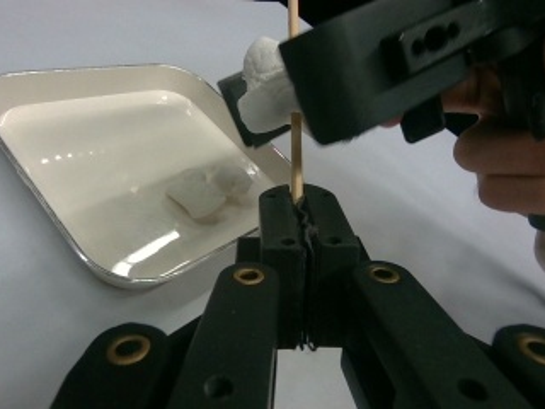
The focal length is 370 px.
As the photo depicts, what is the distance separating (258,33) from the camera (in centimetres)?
44.7

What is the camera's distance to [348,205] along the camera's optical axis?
0.938 feet

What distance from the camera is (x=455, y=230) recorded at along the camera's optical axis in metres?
0.332

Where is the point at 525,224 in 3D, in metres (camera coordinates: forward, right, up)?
(0.410, 0.275, -0.021)

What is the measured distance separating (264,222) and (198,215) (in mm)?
127

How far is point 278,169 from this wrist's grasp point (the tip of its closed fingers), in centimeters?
14.6

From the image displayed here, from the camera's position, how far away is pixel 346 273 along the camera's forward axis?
7.6cm

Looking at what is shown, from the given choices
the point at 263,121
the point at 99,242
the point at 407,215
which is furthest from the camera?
the point at 407,215

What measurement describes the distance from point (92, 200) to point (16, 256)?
45mm

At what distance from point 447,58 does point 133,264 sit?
151 millimetres

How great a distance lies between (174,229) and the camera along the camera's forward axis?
7.79 inches

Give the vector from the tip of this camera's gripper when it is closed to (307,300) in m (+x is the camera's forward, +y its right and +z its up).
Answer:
(-0.034, 0.002, -0.013)

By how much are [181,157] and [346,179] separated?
0.461 ft

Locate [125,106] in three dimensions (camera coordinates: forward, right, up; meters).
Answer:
(0.248, -0.101, 0.067)

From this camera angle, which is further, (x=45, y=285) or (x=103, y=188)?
(x=103, y=188)

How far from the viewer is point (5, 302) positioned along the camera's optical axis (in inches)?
5.52

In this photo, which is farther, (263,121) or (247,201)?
(247,201)

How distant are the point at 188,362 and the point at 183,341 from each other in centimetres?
1.3

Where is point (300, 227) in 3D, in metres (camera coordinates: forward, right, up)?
(0.089, 0.007, -0.006)

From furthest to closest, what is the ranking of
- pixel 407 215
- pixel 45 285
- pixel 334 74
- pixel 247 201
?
1. pixel 407 215
2. pixel 247 201
3. pixel 45 285
4. pixel 334 74

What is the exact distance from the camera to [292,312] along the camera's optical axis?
77 millimetres

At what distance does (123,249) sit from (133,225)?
16mm

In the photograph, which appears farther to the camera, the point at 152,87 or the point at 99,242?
the point at 152,87

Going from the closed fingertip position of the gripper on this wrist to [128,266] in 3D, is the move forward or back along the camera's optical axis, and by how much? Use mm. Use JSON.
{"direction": "forward", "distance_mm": 59}

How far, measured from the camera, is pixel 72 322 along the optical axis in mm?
146

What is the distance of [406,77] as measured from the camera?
0.082m

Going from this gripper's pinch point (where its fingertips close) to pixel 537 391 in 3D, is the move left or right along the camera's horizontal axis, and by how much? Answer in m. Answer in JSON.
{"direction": "right", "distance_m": 0.029}
